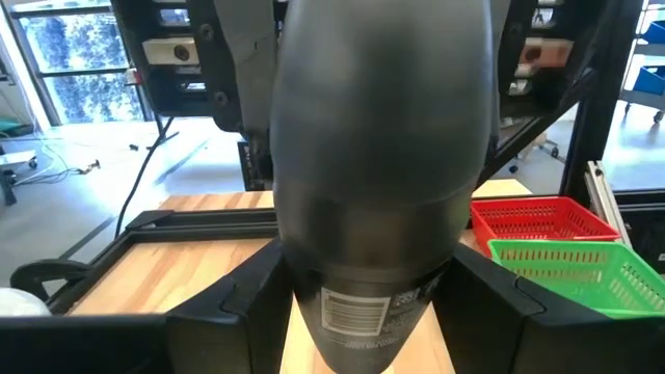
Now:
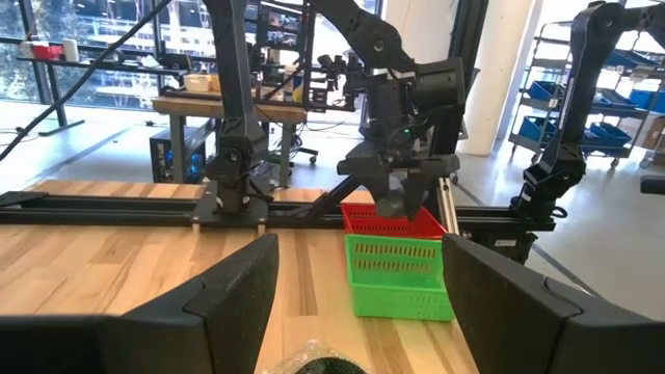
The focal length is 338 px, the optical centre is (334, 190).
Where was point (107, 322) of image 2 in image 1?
on the gripper
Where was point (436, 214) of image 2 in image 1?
[587, 204]
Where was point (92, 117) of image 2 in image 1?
[185, 128]
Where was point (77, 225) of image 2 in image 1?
[202, 241]
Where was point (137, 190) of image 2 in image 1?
[246, 201]
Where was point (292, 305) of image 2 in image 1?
[438, 325]
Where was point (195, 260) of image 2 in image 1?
hidden
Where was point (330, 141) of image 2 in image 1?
hidden
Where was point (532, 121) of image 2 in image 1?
[652, 71]
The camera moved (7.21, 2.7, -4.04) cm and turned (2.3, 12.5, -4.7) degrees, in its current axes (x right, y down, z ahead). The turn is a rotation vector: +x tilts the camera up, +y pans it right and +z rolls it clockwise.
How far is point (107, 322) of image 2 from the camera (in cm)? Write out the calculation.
In image 1: it moves with the camera, so can't triangulate
Depth by eye ≈ 3.5 cm
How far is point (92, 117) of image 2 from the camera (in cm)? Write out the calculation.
In image 1: (185, 128)
Lens distortion: small
Without the rotation = (185, 128) rotated by (-2.3, -12.5, 4.7) degrees = (94, 118)
Shift in x = 94 - 92 = 2 px, too small to triangulate
Depth by eye ≈ 419.6 cm
